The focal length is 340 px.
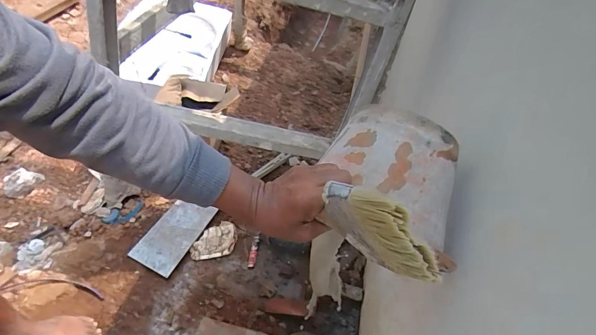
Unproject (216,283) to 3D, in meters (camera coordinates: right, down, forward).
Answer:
(-0.254, 0.362, 1.062)

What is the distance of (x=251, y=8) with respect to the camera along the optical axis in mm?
2420

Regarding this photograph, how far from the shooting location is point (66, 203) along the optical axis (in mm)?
1166

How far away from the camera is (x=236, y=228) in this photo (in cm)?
118.7

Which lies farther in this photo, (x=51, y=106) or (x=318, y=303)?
(x=318, y=303)

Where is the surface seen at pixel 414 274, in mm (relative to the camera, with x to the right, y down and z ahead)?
(93, 85, 274)

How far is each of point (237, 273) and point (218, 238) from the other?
0.445 feet

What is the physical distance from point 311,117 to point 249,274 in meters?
0.87

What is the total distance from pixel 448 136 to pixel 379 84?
1.500 ft

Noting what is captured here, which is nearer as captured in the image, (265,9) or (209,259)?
(209,259)

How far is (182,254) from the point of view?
3.563 ft

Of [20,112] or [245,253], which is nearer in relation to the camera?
[20,112]

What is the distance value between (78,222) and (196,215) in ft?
1.23

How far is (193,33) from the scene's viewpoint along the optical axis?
188.7cm

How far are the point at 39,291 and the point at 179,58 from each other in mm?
1263

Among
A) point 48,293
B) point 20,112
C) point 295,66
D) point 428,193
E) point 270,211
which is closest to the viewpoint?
point 20,112

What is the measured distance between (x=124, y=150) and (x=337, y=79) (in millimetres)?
1694

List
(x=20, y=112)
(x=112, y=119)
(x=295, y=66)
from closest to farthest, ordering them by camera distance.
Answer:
1. (x=20, y=112)
2. (x=112, y=119)
3. (x=295, y=66)

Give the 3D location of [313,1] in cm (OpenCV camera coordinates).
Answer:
(3.4, -35.6, 72.8)

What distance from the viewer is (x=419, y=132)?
0.42 meters

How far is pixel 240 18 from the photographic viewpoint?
187.1 centimetres

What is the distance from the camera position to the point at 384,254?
28.7 cm

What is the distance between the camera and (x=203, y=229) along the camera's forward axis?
1.17 metres
